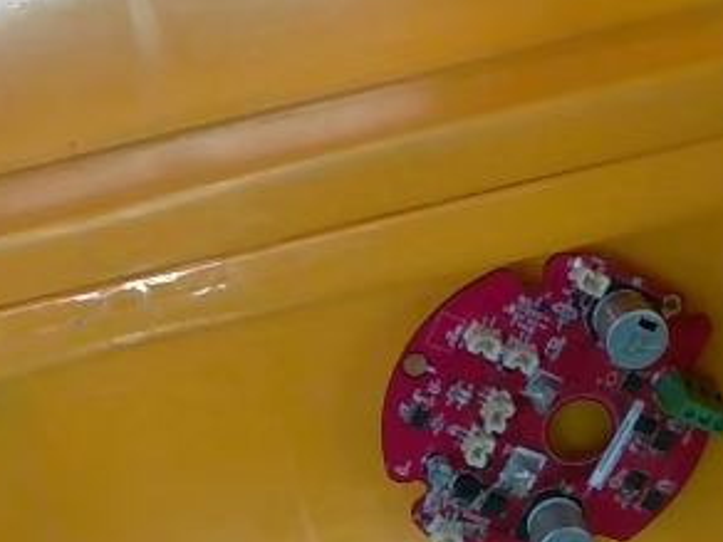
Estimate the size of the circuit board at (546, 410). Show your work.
Actual span ~ 8.5 cm
Edges: (385, 452), (694, 372)
Span in the image = sqrt((694 - 385)**2 + (452 - 372)**2) = 319 px
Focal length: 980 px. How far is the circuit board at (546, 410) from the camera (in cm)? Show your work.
Depth = focal length * actual span / span in the image = 980 * 8.5 / 319 = 26.1 cm
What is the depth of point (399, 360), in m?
0.250
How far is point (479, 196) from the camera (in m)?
0.193
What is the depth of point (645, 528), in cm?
28.0
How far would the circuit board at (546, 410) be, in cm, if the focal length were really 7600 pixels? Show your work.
Depth = focal length * actual span / span in the image = 7600 * 8.5 / 319 = 202.5 cm
